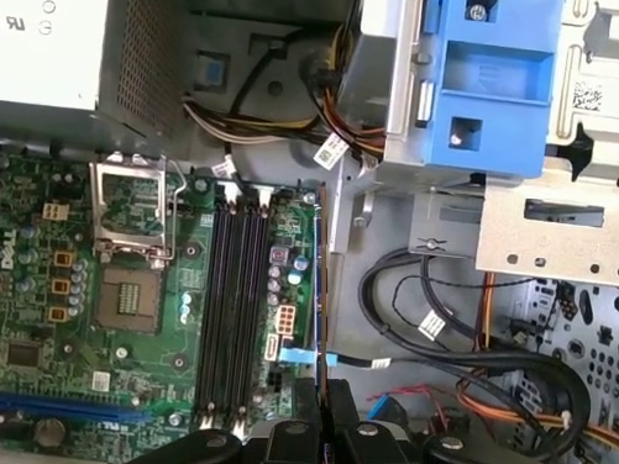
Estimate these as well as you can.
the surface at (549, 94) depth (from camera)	16.9 centimeters
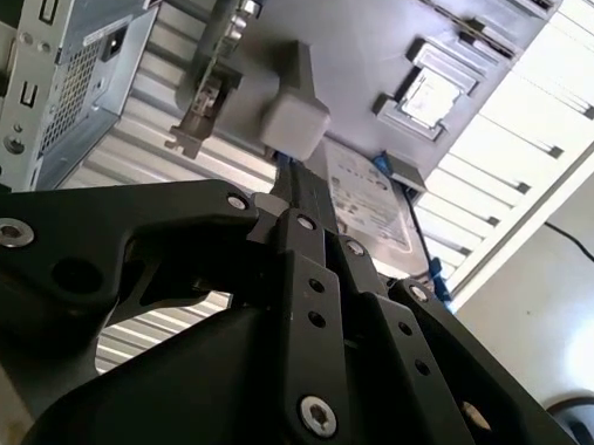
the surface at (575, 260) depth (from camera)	149.9 centimeters
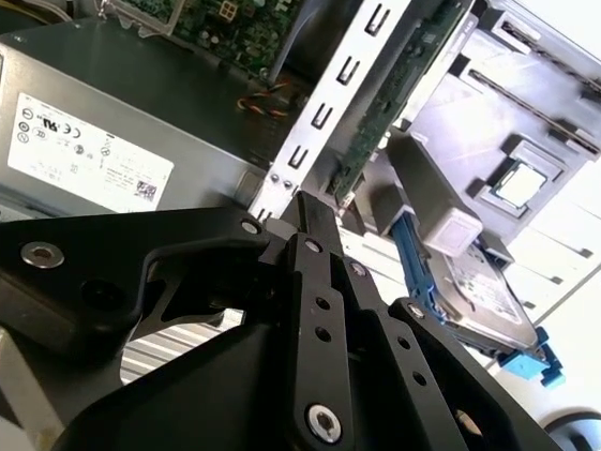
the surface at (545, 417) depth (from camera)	187.8 centimeters
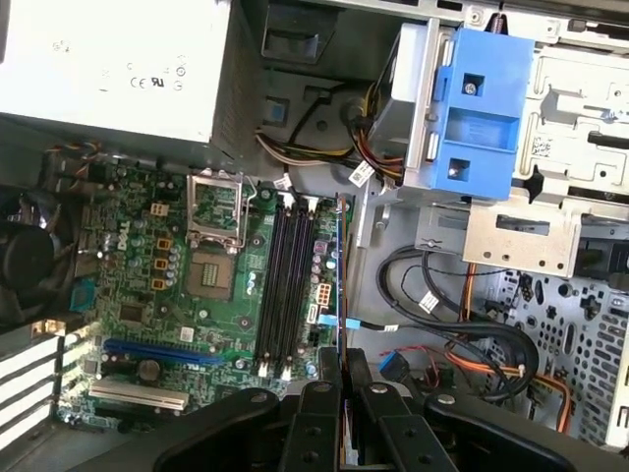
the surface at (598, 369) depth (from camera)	23.1 centimeters
